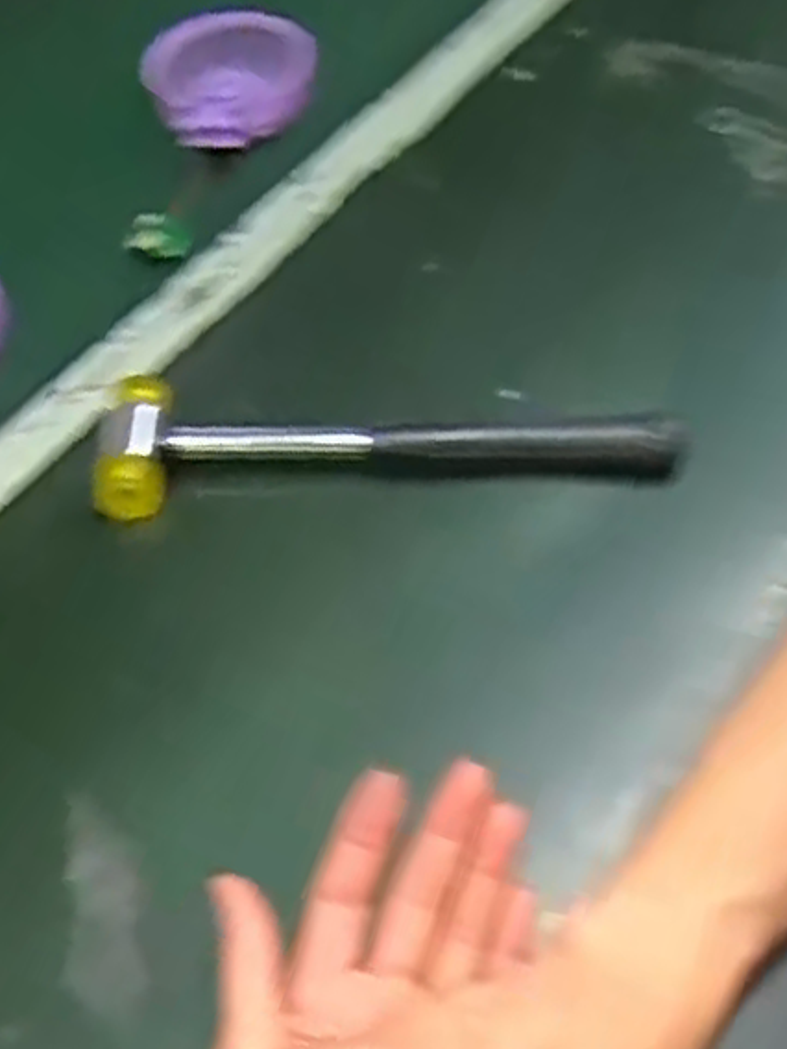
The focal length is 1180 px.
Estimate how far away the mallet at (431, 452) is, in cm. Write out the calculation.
Endpoints: (94, 448), (685, 448)
Real size ≈ 25.1 cm
Size in pixels = 685 - 94 = 591 px
Depth = focal length * real size / size in pixels = 1180 * 25.1 / 591 = 50.1 cm
